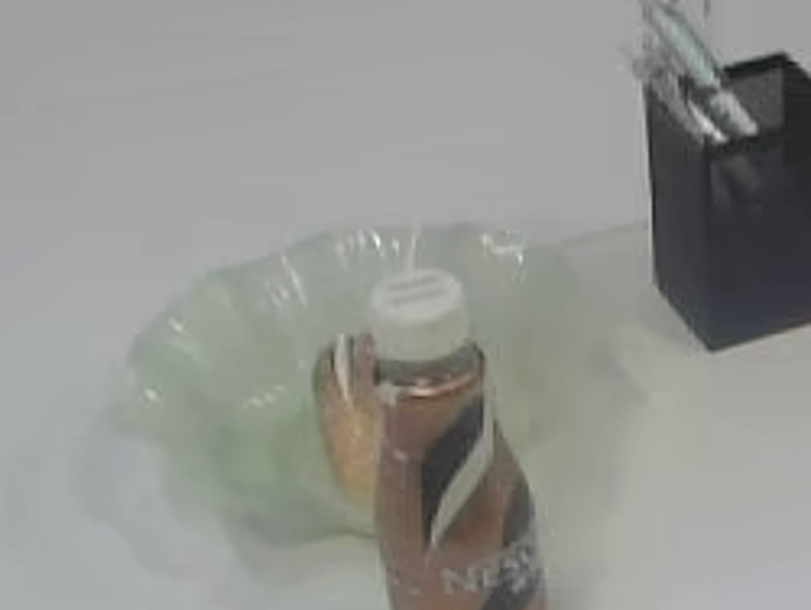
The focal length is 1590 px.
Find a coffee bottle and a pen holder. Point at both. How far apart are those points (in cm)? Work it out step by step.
Coffee bottle: at (449, 501), depth ~ 53.4 cm
Pen holder: at (750, 212), depth ~ 71.2 cm
Offset across the image ~ 18.3 cm
Depth offset = 71.2 - 53.4 = 17.8 cm
Distance = sqrt(offset across the image**2 + depth offset**2) = sqrt(18.3**2 + 17.8**2) = 25.5 cm
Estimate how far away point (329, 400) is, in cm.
66.3
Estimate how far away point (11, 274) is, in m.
0.891
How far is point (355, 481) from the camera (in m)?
0.650
